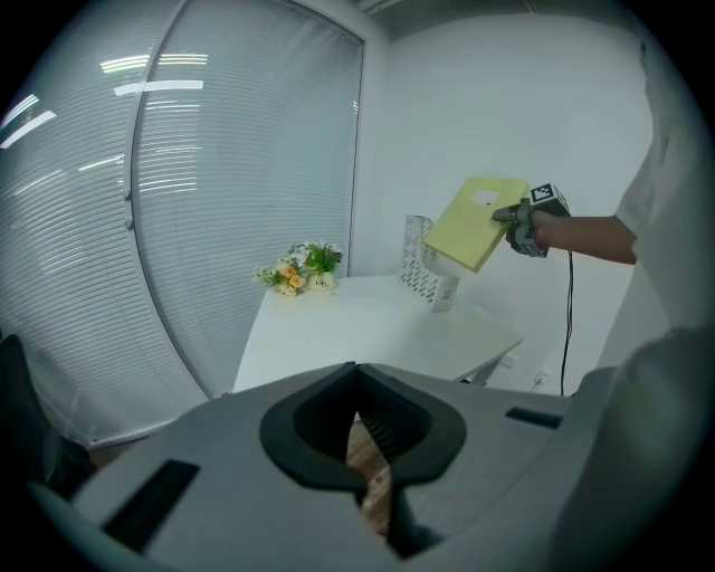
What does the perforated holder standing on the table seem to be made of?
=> It seems to be made of white plastic.
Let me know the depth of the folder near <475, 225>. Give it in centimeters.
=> 42.1
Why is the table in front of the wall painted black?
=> It isn't black; it's white.
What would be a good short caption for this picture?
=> Tidying up at a white desk
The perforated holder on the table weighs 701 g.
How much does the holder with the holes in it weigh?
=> 701 g
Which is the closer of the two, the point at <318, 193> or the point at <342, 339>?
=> point at <342, 339>
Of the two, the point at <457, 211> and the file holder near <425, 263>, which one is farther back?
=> file holder near <425, 263>
